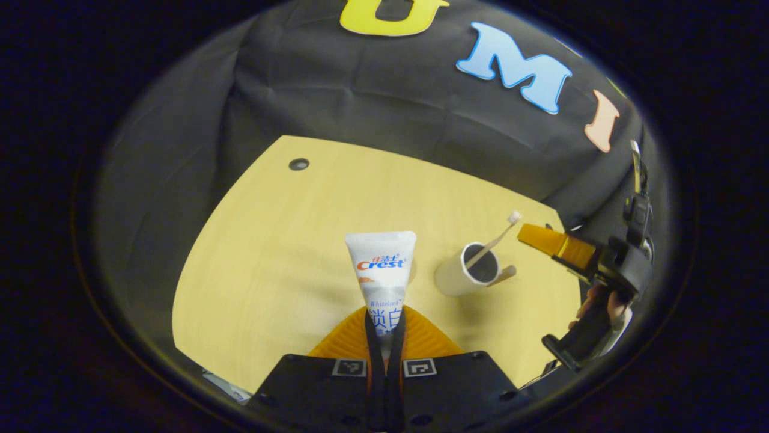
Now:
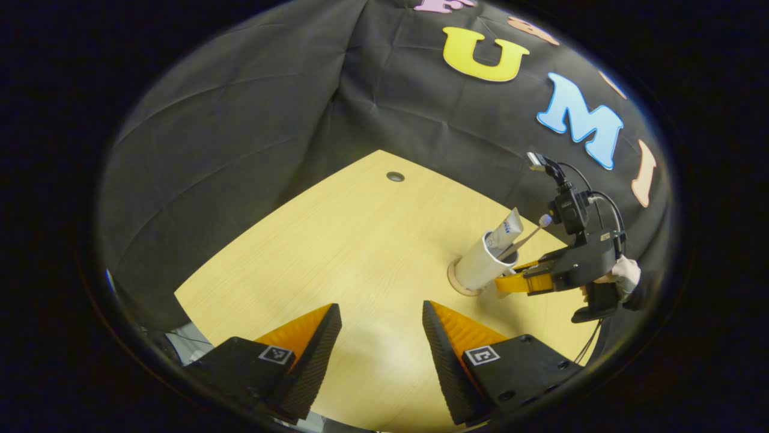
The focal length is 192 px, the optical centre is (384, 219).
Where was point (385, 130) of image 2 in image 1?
[285, 113]
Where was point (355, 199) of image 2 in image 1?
[259, 206]
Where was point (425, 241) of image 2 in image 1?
[337, 235]
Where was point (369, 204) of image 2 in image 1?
[274, 206]
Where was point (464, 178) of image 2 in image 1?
[381, 144]
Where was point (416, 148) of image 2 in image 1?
[322, 123]
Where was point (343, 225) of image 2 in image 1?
[252, 240]
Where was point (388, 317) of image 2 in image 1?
[318, 327]
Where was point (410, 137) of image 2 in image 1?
[313, 113]
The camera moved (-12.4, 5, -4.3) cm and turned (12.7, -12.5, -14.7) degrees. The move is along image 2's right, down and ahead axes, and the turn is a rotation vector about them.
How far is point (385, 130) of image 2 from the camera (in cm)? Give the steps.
Match in image 1: (285, 113)
Lens distortion: too large to triangulate
Depth by eye ~ 73.2 cm
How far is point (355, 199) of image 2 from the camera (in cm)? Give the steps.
Match in image 1: (259, 206)
Lens distortion: too large to triangulate
Depth by eye ~ 49.3 cm
